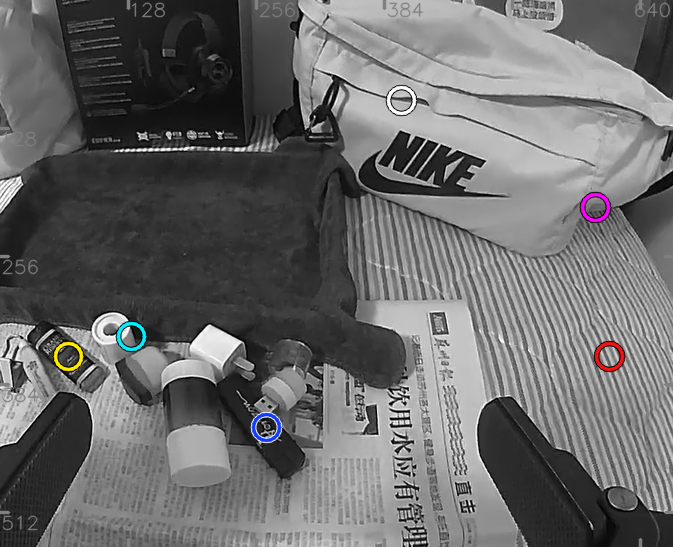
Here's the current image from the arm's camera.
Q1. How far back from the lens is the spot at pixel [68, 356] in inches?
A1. Depth: 11.3 inches.

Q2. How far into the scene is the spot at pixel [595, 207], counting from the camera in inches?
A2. Estimated at 14.7 inches.

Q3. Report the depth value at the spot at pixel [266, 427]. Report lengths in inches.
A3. 10.6 inches, roughly.

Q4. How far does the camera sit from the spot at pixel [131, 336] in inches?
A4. Close to 11.4 inches.

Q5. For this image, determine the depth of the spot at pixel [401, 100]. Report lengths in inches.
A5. 15.2 inches, roughly.

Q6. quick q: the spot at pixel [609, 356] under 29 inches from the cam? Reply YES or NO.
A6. YES

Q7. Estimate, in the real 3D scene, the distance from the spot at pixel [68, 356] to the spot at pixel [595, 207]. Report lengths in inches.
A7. roughly 18.4 inches

